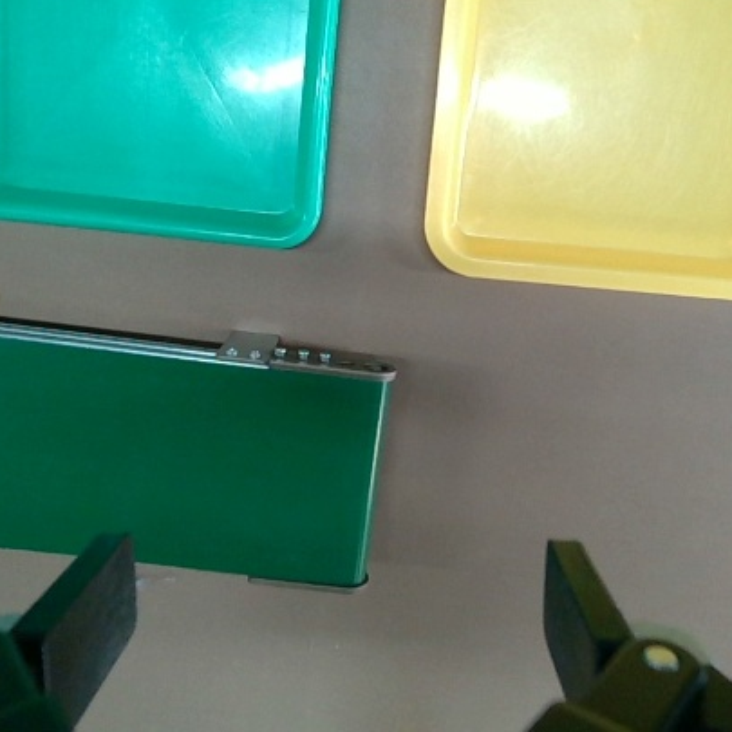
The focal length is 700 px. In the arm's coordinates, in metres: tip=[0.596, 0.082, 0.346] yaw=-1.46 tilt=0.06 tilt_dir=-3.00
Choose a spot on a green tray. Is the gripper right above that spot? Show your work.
Green tray: pixel (138, 17)
Going straight down, the gripper lands at: (372, 297)
Offset right in the picture ≈ -0.153 m
Offset up in the picture ≈ 0.194 m
Picture right, in the arm's axes = (cos(yaw), sin(yaw)) = (cos(-1.46), sin(-1.46)) = (0.111, -0.994)
Picture up, in the arm's axes = (-sin(yaw), cos(yaw)) = (0.994, 0.111)
Move = offset right * picture right + offset up * picture up = -0.153 * (0.111, -0.994) + 0.194 * (0.994, 0.111) = (0.176, 0.174) m
New position = tip + move = (0.596, 0.082) + (0.176, 0.174) = (0.772, 0.256) m
Length of the move = sqrt(0.176^2 + 0.174^2) = 0.247 m
Lined up (within 0.02 m)? 0.247 >= 0.02, so no
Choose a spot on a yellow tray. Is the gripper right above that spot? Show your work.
Yellow tray: pixel (651, 18)
Going straight down, the gripper lands at: (372, 297)
Offset right in the picture ≈ 0.191 m
Offset up in the picture ≈ 0.189 m
Picture right, in the arm's axes = (cos(yaw), sin(yaw)) = (cos(-1.46), sin(-1.46)) = (0.111, -0.994)
Picture up, in the arm's axes = (-sin(yaw), cos(yaw)) = (0.994, 0.111)
Move = offset right * picture right + offset up * picture up = 0.191 * (0.111, -0.994) + 0.189 * (0.994, 0.111) = (0.209, -0.169) m
New position = tip + move = (0.596, 0.082) + (0.209, -0.169) = (0.805, -0.087) m
Length of the move = sqrt(0.209^2 + (-0.169)^2) = 0.269 m
Lined up (within 0.02 m)? 0.269 >= 0.02, so no
